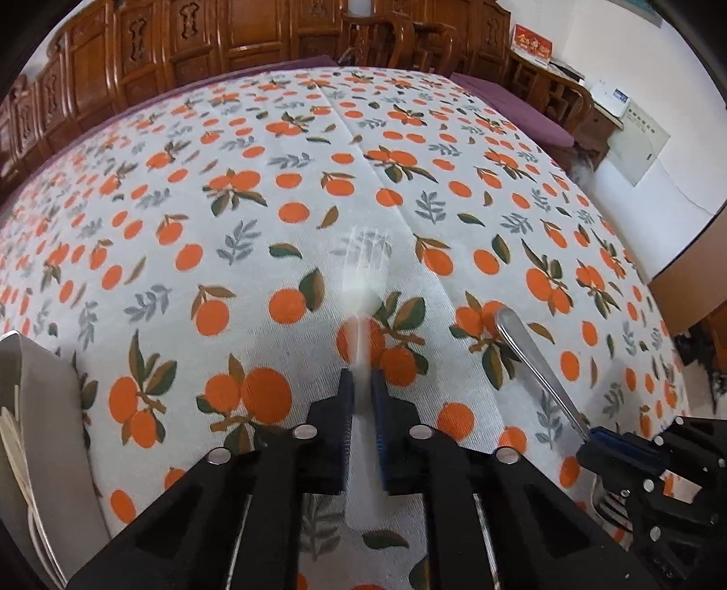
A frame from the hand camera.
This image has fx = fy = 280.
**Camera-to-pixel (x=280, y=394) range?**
Its depth is about 12.4 cm.

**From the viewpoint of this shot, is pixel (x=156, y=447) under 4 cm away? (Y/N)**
N

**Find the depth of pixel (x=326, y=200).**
18.6 cm or so.

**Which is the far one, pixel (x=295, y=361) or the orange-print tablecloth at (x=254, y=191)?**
I think the orange-print tablecloth at (x=254, y=191).

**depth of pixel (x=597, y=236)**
I'd say 22.5 cm.

